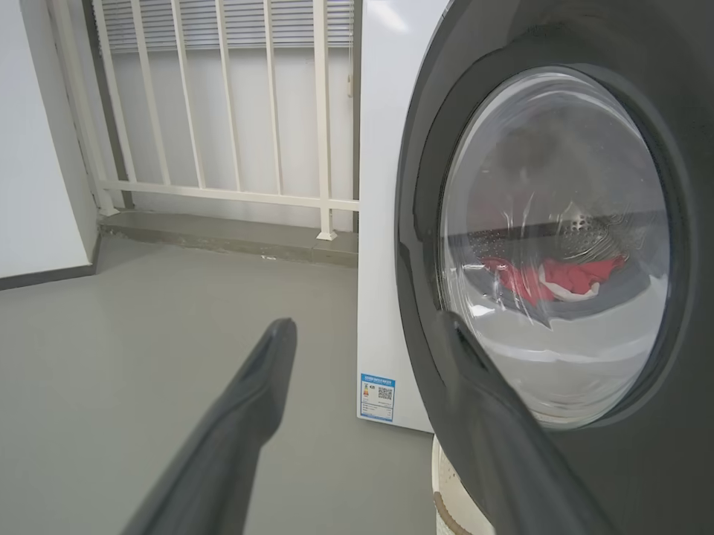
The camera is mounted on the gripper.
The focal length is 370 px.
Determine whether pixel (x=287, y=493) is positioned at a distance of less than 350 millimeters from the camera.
No.
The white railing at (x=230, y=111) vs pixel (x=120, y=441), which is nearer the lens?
pixel (x=120, y=441)
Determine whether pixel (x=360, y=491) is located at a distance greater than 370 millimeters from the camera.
Yes.
